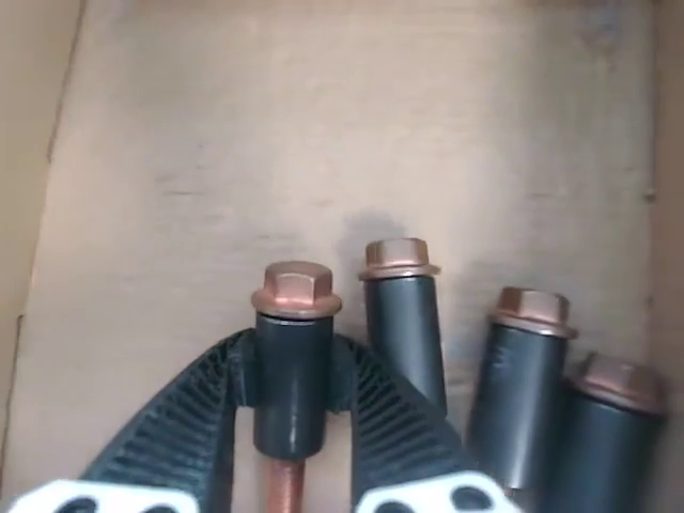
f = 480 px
From the camera's viewpoint, the closer of the sleeved bolt near (296, 294) and pixel (428, 462) is pixel (428, 462).
When pixel (632, 457) and pixel (299, 224) are compared by camera distance, the farther is pixel (299, 224).
The distance from the camera to the cardboard box near (214, 128) is 0.160 m.
The camera is separated from pixel (418, 75) by 0.152 m.
The depth at pixel (610, 305) is 0.133 m.
For pixel (104, 473) versus pixel (511, 486), the deeper object is pixel (511, 486).
The estimated distance from the cardboard box near (214, 128) to the sleeved bolt near (296, 294) is 0.078 m.
